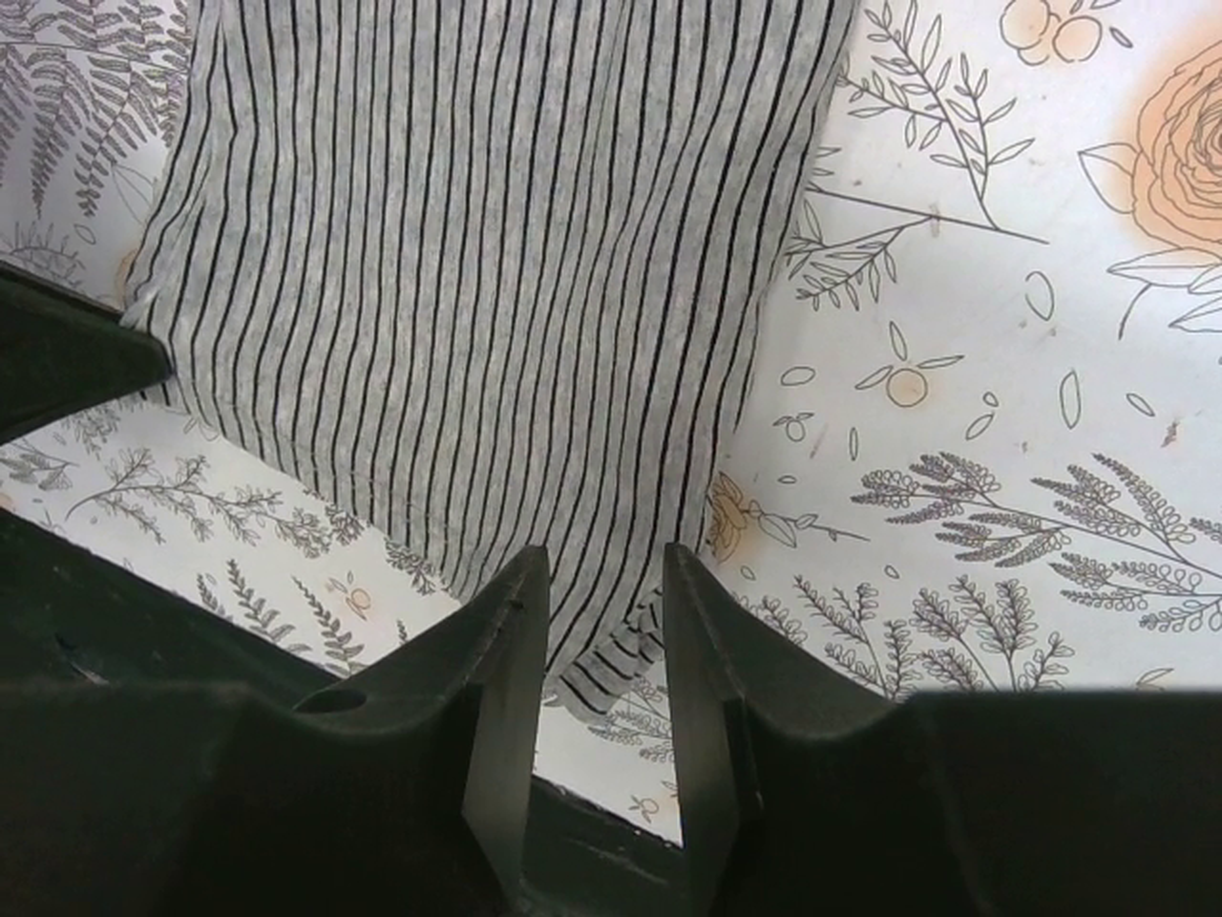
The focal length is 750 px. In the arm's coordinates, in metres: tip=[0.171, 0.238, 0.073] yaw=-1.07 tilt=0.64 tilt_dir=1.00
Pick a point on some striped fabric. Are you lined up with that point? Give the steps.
Striped fabric: pixel (451, 268)
Spot straight below the gripper: (680, 474)
Error right in the picture: about -0.064 m
Error up in the picture: about 0.052 m
Picture right, in the arm's axes = (cos(yaw), sin(yaw)) = (cos(-1.07), sin(-1.07)) = (0.480, -0.877)
Picture up, in the arm's axes = (-sin(yaw), cos(yaw)) = (0.877, 0.480)
Move = error right * picture right + error up * picture up = -0.064 * (0.480, -0.877) + 0.052 * (0.877, 0.480) = (0.015, 0.081) m
Goal = tip + move = (0.171, 0.238) + (0.015, 0.081) = (0.186, 0.319) m
Distance to move = sqrt(0.015^2 + 0.081^2) = 0.082 m
Lined up (within 0.02 m)? 0.082 >= 0.02, so no
